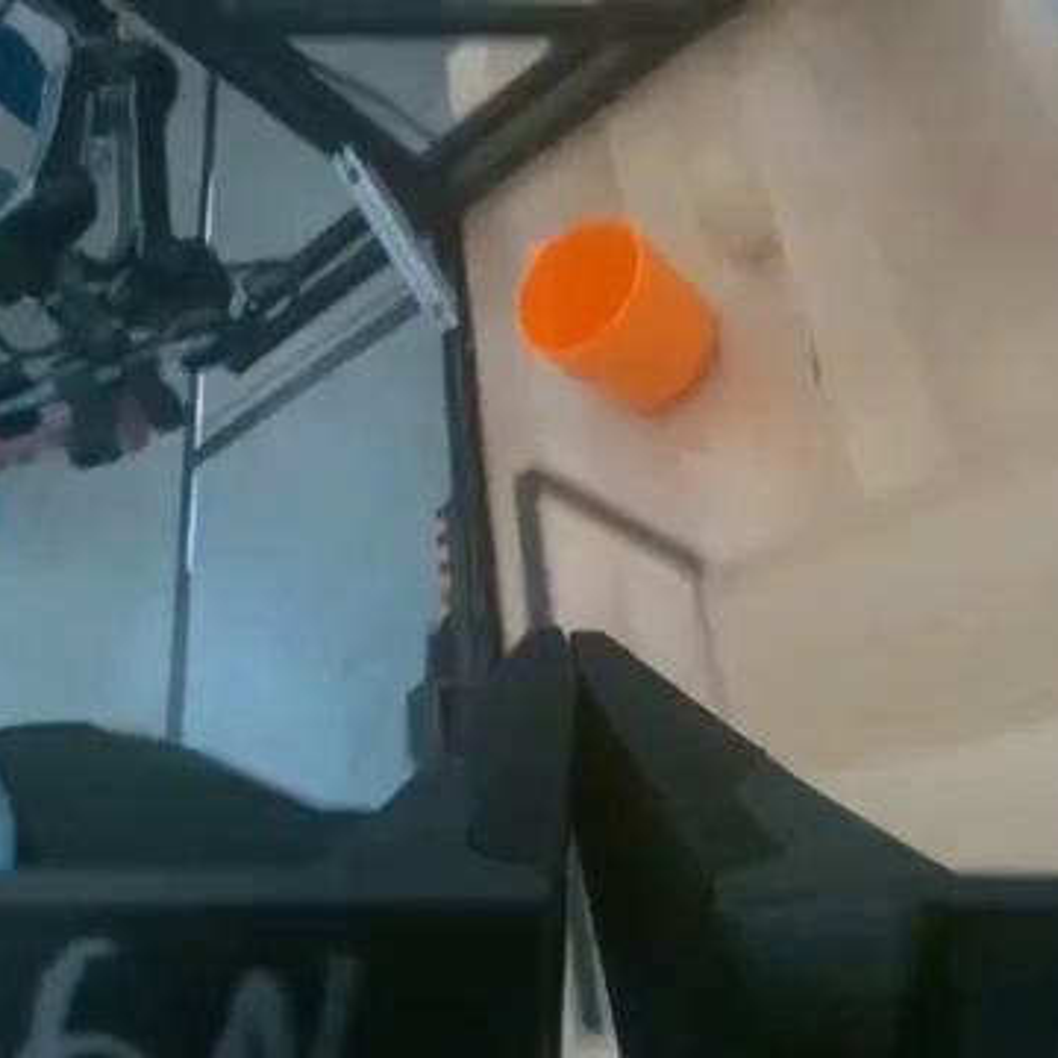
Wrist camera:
Input: teleop here, will the orange mug located at (627, 307) fit between the pads at 1.8 inches open?
Options: Yes | No
Output: No
Input: how long the orange mug located at (627, 307) is?
Options: 4.7 inches | 8.1 inches | 2.7 inches
Output: 4.7 inches
Input: depth of the orange mug located at (627, 307)
Options: 11.3 inches | 19.6 inches
Output: 19.6 inches
